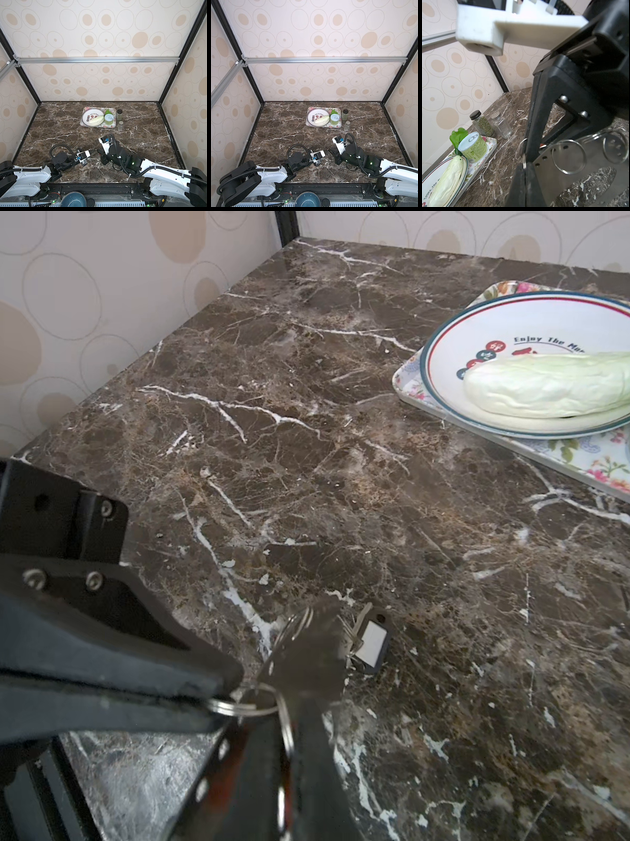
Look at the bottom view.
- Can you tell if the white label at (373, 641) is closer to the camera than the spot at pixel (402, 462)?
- Yes
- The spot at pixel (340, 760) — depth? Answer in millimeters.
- 226 millimeters
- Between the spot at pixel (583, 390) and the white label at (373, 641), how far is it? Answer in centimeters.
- 24.2 centimeters
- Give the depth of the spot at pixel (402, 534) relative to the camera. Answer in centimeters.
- 30.0 centimeters
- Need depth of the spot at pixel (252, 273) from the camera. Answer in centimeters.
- 62.8 centimeters
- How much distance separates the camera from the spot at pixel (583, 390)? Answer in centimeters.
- 28.6 centimeters
